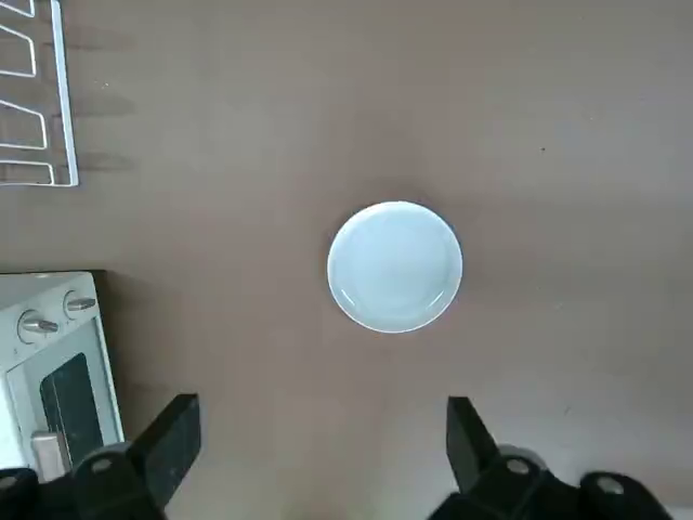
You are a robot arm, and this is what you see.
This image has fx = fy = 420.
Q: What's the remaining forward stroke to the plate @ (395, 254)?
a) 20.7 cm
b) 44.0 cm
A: b)
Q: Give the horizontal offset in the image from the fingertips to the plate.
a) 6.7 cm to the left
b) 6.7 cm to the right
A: b)
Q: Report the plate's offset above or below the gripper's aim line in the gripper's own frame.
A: 1.2 cm up
